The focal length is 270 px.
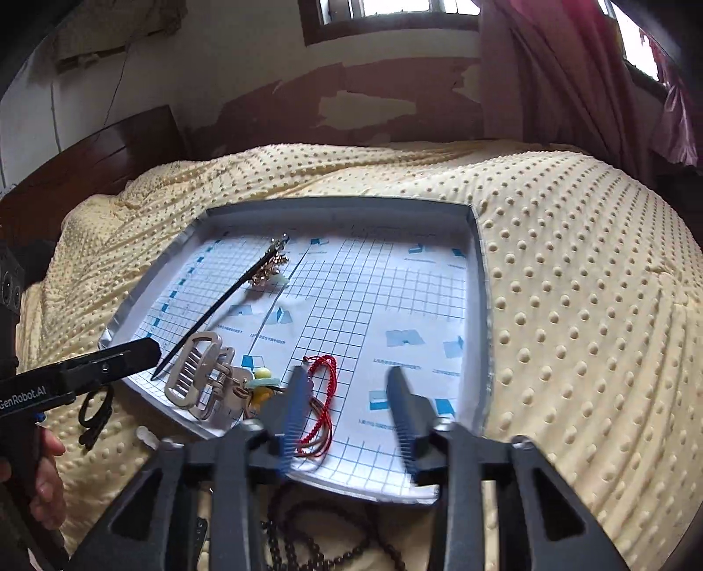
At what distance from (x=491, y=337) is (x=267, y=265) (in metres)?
0.202

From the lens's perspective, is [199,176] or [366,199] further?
[199,176]

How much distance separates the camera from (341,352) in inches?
7.49

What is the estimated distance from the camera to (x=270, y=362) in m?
0.193

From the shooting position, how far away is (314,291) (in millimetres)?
232

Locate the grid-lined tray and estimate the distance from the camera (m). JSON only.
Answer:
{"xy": [478, 283], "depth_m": 0.188}

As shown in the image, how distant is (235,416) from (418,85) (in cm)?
101.9

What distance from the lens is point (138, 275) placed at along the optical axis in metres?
0.310

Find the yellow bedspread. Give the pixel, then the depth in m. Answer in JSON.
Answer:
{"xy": [571, 264], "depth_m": 0.182}

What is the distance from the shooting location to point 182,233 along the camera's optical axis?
30.6cm

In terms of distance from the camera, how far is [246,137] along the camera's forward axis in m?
1.031

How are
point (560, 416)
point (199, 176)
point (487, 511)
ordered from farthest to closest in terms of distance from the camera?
point (199, 176), point (560, 416), point (487, 511)

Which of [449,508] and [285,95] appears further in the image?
[285,95]

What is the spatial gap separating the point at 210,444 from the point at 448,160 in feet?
2.346

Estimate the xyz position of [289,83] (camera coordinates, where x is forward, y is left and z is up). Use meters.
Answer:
(0.797, 0.231, 0.895)

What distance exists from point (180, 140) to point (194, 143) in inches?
3.62

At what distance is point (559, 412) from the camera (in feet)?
0.397

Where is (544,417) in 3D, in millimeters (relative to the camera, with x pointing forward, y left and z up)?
(124, -122, -69)

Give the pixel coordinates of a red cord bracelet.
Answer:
(321, 395)

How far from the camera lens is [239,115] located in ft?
3.130
